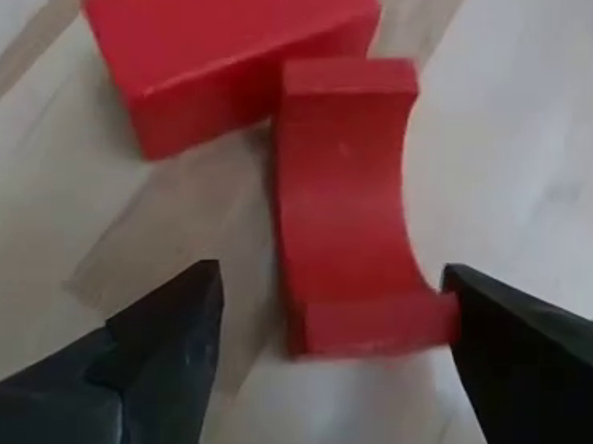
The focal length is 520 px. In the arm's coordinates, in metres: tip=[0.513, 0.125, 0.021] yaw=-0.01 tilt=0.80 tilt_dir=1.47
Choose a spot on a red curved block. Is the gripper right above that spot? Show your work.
Red curved block: pixel (348, 201)
Where the gripper would land: (337, 289)
Offset right in the picture ≈ 0.003 m
Offset up in the picture ≈ 0.020 m
Picture right, in the arm's axes = (cos(yaw), sin(yaw)) = (cos(-0.01), sin(-0.01)) = (1.000, -0.010)
Picture up, in the arm's axes = (-sin(yaw), cos(yaw)) = (0.010, 1.000)
Move = offset right × picture right + offset up × picture up = 0.003 × (1.000, -0.010) + 0.020 × (0.010, 1.000) = (0.003, 0.020) m
Goal = tip + move = (0.513, 0.125) + (0.003, 0.020) = (0.516, 0.145) m
Distance to move = √(0.003² + 0.020²) = 0.02022 m
Lined up (within 0.02 m)? 0.02022 ≥ 0.02, so no
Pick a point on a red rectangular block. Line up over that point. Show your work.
Red rectangular block: pixel (226, 34)
Where the gripper would land: (337, 289)
Offset right in the picture ≈ -0.026 m
Offset up in the picture ≈ 0.050 m
Picture right, in the arm's axes = (cos(yaw), sin(yaw)) = (cos(-0.01), sin(-0.01)) = (1.000, -0.010)
Picture up, in the arm's axes = (-sin(yaw), cos(yaw)) = (0.010, 1.000)
Move = offset right × picture right + offset up × picture up = -0.026 × (1.000, -0.010) + 0.050 × (0.010, 1.000) = (-0.025, 0.050) m
Goal = tip + move = (0.513, 0.125) + (-0.025, 0.050) = (0.488, 0.175) m
Distance to move = √((-0.025)² + 0.050²) = 0.056 m
Lined up before moving (within 0.02 m)? 0.056 ≥ 0.02, so no
